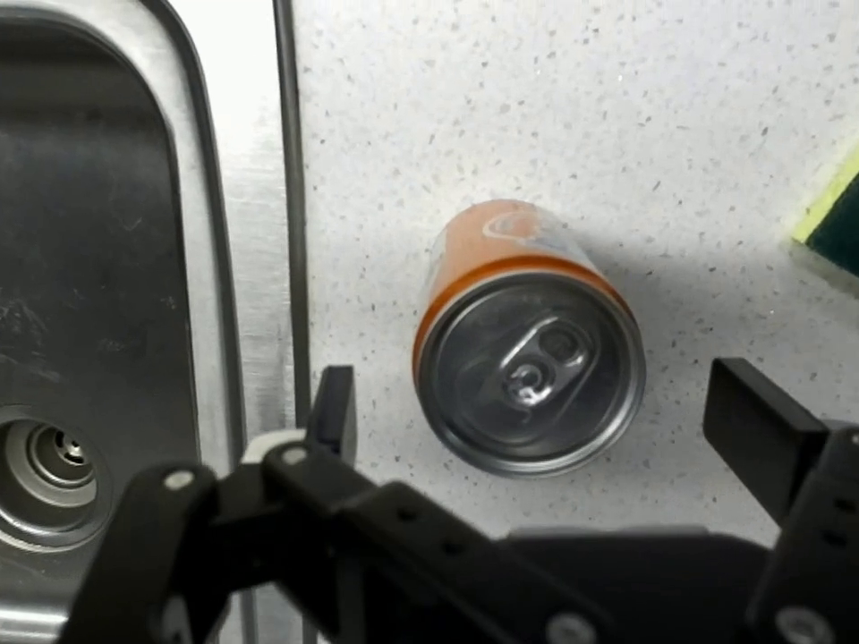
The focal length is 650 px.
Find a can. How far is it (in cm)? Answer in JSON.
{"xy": [528, 359], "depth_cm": 15.5}
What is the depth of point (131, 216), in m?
0.390
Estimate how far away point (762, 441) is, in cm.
13.6
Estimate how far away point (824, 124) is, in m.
0.229
